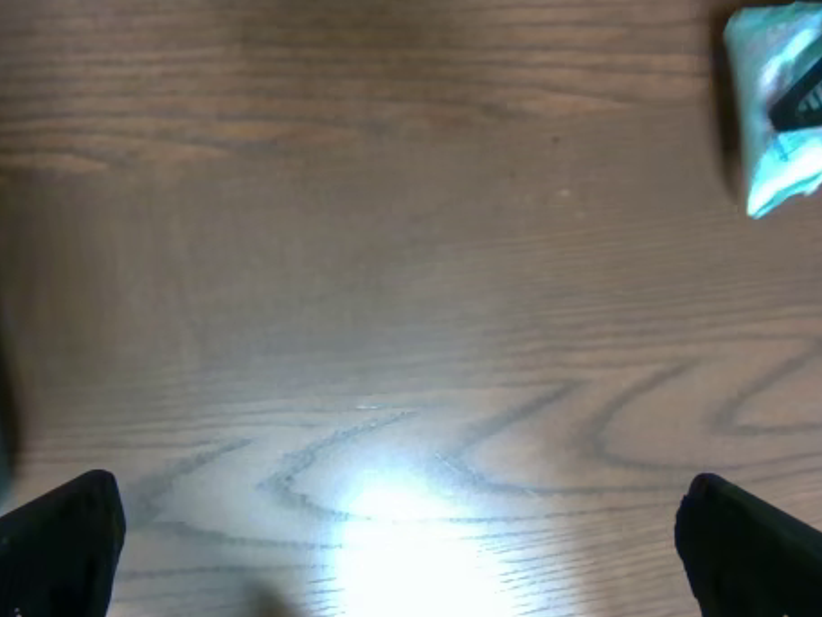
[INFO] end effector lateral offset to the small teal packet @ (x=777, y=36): Right: 23.2 cm.
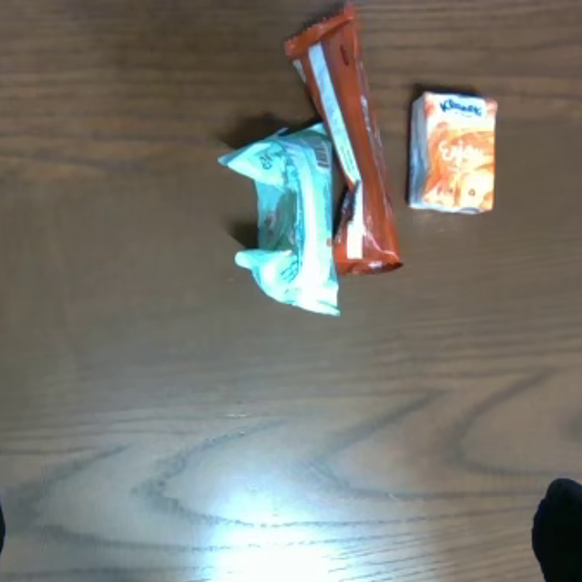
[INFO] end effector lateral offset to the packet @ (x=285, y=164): Right: 1.3 cm.
